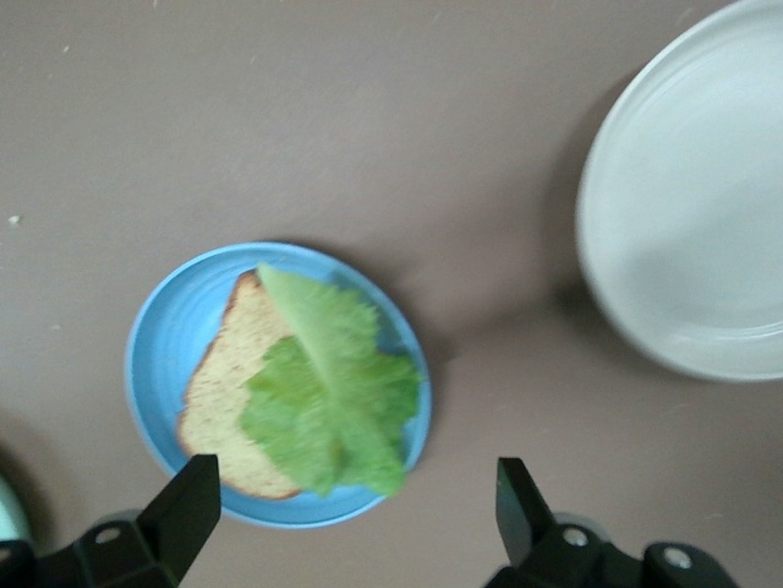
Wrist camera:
> Give the pixel coordinates of the lettuce.
(329,398)
> State the up/down offset of the plate @ (171,337) from the gripper's pointing line in the gripper's own frame. Answer in meters.
0.013 m up
> In this wrist-cam shot, is the bread @ (225,379) right of the fingers? Yes or no?
No
